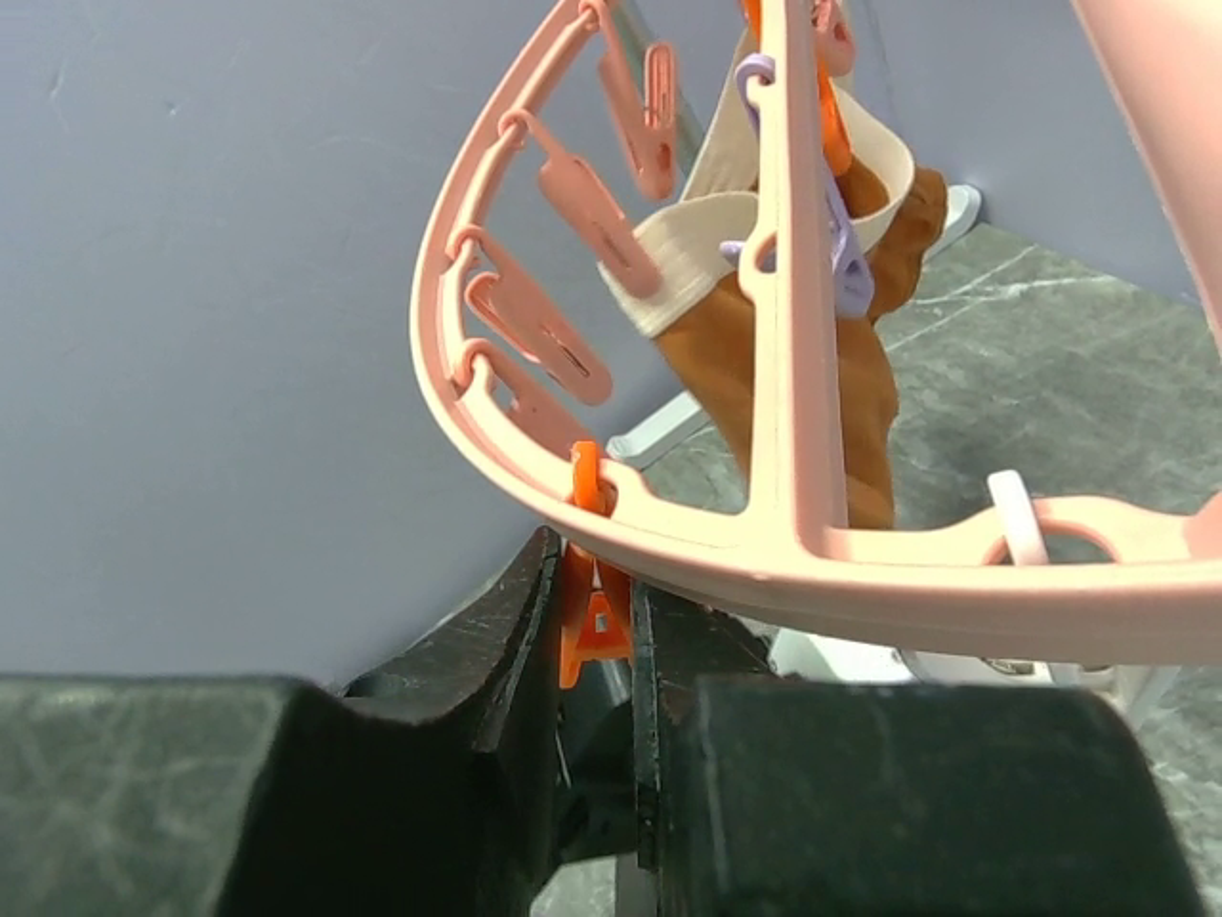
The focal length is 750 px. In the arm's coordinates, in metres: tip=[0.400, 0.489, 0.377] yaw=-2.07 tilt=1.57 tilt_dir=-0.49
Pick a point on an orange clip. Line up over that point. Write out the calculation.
Orange clip: at (596, 612)
Going straight down, the gripper lands at: (598, 548)
Gap right in the image ≈ -0.001 m
Gap up in the image ≈ -0.012 m
Image right, in the arm's axes = (cos(yaw), sin(yaw)) = (cos(-2.07), sin(-2.07)) = (-0.479, -0.878)
Image up, in the arm's axes = (-sin(yaw), cos(yaw)) = (0.878, -0.479)
Move = gap right × image right + gap up × image up = -0.001 × (-0.479, -0.878) + (-0.012) × (0.878, -0.479) = (-0.010, 0.007) m
Target = tip + move = (0.400, 0.489) + (-0.010, 0.007) = (0.390, 0.496) m
Distance to move = √((-0.010)² + 0.007²) = 0.012 m
Lined up to begin with (within 0.02 m)? 0.012 < 0.02, so yes
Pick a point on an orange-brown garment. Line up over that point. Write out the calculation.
Orange-brown garment: at (707, 344)
Going straight down, the gripper lands at: (598, 548)
Gap right in the image ≈ -0.001 m
Gap up in the image ≈ 0.132 m
Image right, in the arm's axes = (cos(yaw), sin(yaw)) = (cos(-2.07), sin(-2.07)) = (-0.479, -0.878)
Image up, in the arm's axes = (-sin(yaw), cos(yaw)) = (0.878, -0.479)
Move = gap right × image right + gap up × image up = -0.001 × (-0.479, -0.878) + 0.132 × (0.878, -0.479) = (0.116, -0.062) m
Target = tip + move = (0.400, 0.489) + (0.116, -0.062) = (0.516, 0.427) m
Distance to move = √(0.116² + (-0.062)²) = 0.132 m
Lined up to begin with (within 0.02 m)? 0.132 ≥ 0.02, so no
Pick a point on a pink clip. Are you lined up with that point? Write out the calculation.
Pink clip: at (575, 190)
Going straight down, the gripper lands at: (598, 548)
Gap right in the image ≈ -0.017 m
Gap up in the image ≈ 0.151 m
Image right, in the arm's axes = (cos(yaw), sin(yaw)) = (cos(-2.07), sin(-2.07)) = (-0.479, -0.878)
Image up, in the arm's axes = (-sin(yaw), cos(yaw)) = (0.878, -0.479)
Move = gap right × image right + gap up × image up = -0.017 × (-0.479, -0.878) + 0.151 × (0.878, -0.479) = (0.141, -0.057) m
Target = tip + move = (0.400, 0.489) + (0.141, -0.057) = (0.541, 0.432) m
Distance to move = √(0.141² + (-0.057)²) = 0.152 m
Lined up (within 0.02 m)? 0.152 ≥ 0.02, so no
